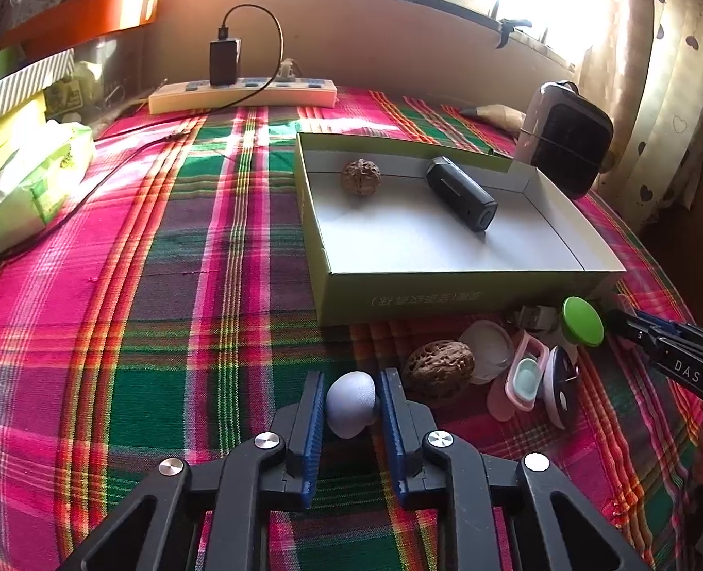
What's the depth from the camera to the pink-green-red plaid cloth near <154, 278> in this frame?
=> 0.150 meters.
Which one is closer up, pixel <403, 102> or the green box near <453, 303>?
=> The green box near <453, 303>.
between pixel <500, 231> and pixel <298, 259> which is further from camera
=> Pixel <500, 231>.
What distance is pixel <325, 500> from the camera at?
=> 0.097 meters.
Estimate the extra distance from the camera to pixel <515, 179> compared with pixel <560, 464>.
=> 0.164 meters.
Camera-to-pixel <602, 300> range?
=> 0.206 meters.
